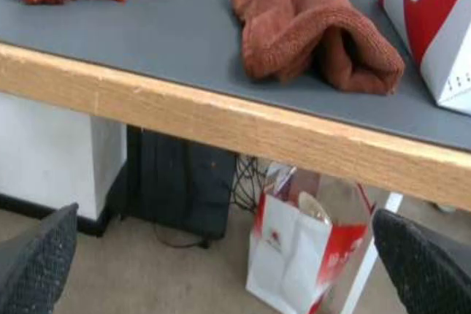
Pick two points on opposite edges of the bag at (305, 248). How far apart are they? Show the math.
Physical size ≈ 26.3 cm
Edges: (250, 234), (347, 260)
Apparent size = √((347 − 250)² + (260 − 234)²) = 100 px
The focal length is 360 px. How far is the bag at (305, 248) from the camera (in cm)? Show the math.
Distance = focal length × physical size ÷ apparent size = 360 × 26.3 ÷ 100 = 94.7 cm
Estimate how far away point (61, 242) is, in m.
0.108
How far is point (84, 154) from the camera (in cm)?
108.2
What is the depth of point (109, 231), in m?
1.219
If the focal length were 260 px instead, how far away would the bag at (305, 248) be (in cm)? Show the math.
Distance = focal length × physical size ÷ apparent size = 260 × 26.3 ÷ 100 = 68.4 cm
